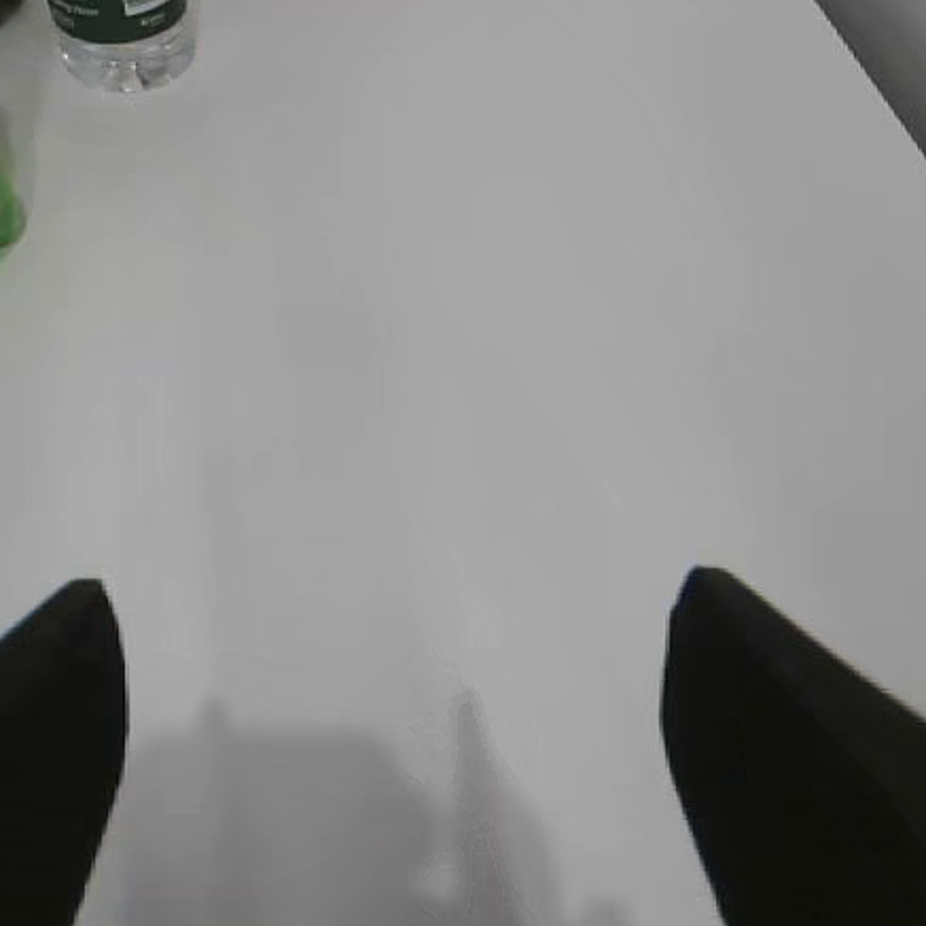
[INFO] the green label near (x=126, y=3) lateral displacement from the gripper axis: Left 9.7 cm
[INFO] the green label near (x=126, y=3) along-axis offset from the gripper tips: 33.1 cm
